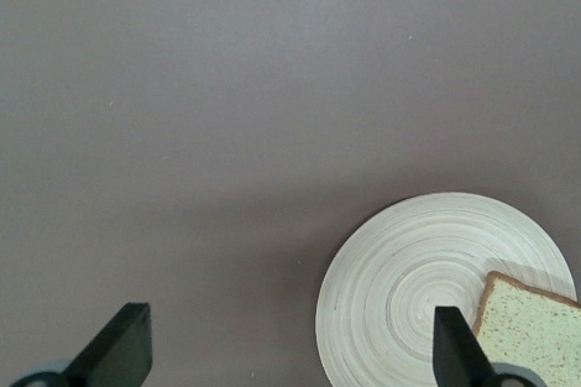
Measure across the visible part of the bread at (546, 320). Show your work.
Physical size ~ 9.1 cm
Endpoints: (528, 368), (557, 294)
Size in the image = sqrt((557 - 528)**2 + (368 - 294)**2) = 79 px
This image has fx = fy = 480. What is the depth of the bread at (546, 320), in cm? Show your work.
Depth = focal length * physical size / size in the image = 480 * 9.1 / 79 = 55.3 cm
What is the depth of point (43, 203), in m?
0.541
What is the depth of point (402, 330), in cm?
56.9
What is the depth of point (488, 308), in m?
0.546
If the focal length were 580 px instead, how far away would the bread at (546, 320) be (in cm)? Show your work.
Depth = focal length * physical size / size in the image = 580 * 9.1 / 79 = 66.8 cm
